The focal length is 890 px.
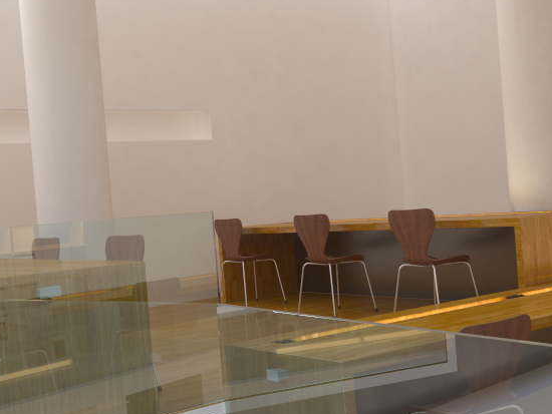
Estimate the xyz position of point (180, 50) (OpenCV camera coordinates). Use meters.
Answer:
(-0.82, -1.34, 7.76)

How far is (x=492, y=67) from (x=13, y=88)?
13.6 feet

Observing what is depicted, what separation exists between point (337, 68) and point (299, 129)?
2.60 ft

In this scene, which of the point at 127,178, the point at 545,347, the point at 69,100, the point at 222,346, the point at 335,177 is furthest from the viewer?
the point at 335,177

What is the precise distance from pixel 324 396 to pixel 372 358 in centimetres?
33

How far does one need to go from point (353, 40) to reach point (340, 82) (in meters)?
0.47

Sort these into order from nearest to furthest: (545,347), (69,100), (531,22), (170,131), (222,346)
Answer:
(545,347) < (222,346) < (69,100) < (531,22) < (170,131)

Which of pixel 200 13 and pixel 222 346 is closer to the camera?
pixel 222 346

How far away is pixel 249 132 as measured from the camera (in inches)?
320

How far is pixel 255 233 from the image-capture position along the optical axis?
271 inches

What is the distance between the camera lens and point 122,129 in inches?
302

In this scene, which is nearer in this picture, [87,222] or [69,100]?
[87,222]

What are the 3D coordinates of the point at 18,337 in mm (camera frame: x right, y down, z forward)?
(-872, 445, 3112)

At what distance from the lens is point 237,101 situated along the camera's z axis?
318 inches

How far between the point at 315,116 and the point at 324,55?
0.62 m

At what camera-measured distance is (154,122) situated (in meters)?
7.84

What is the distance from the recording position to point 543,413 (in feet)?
6.92

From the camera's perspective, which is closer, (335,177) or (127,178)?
(127,178)

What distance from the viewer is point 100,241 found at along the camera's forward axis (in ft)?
10.9

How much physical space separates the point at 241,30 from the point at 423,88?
6.43ft

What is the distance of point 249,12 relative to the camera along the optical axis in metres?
8.18

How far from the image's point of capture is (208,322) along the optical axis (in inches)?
141

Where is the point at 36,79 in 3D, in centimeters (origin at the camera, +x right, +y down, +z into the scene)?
(-135, -72, 521)
